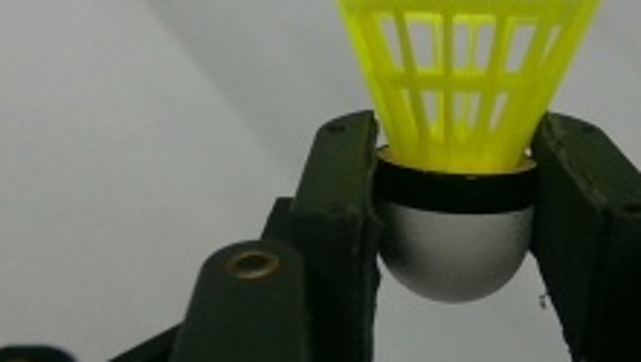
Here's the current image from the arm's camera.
<question>Can you tell if pixel [108, 343] is more than 0.3 m away from the camera?</question>
<answer>no</answer>
<question>what is distance of pixel [88, 282] to the camera
Answer in metres.</question>
<answer>roughly 0.21 m</answer>
<question>Estimate the camera's range to pixel [97, 198]. Answer in metres.</question>
<answer>roughly 0.22 m</answer>
<question>Give an estimate of the distance between pixel [395, 325] and pixel [108, 343]. Answer in metres.</question>
<answer>roughly 0.09 m</answer>
<question>What distance is pixel [532, 346] from the camera at? Answer in metres.</question>
<answer>roughly 0.22 m</answer>
<question>From the camera, how far is pixel [73, 47]? Answer in metres.</question>
<answer>roughly 0.25 m</answer>
<question>Can you tell how far pixel [1, 131] is from the camera? Answer in metres.</question>
<answer>roughly 0.23 m</answer>
